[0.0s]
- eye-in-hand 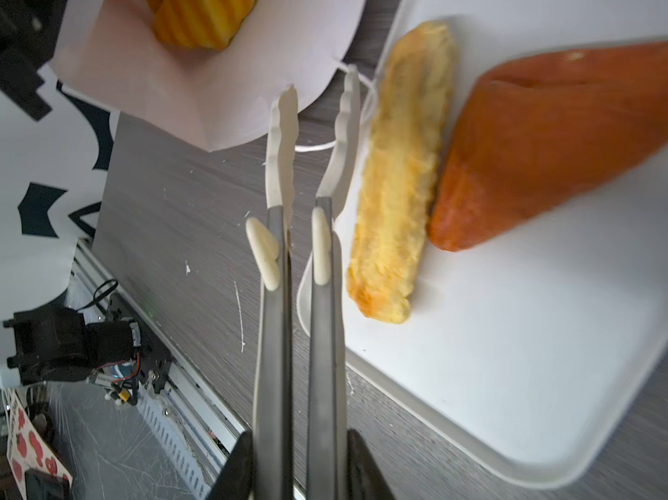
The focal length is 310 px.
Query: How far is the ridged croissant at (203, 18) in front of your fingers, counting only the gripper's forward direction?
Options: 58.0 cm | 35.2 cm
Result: 35.2 cm
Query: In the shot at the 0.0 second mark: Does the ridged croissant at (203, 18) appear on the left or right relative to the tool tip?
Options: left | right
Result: left
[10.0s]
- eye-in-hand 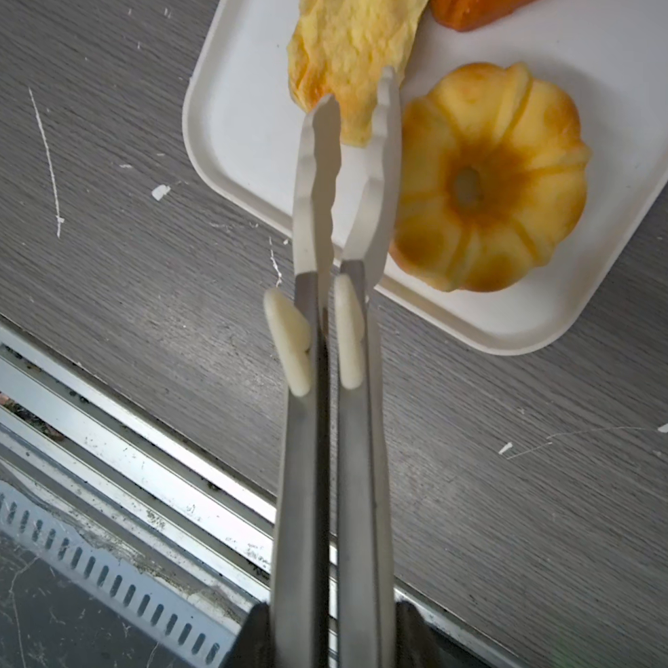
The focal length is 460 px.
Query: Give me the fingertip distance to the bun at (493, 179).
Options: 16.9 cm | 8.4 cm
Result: 16.9 cm
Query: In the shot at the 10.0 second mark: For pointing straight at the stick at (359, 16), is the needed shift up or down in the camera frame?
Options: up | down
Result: up
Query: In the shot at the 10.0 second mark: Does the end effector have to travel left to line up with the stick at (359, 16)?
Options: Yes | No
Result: No
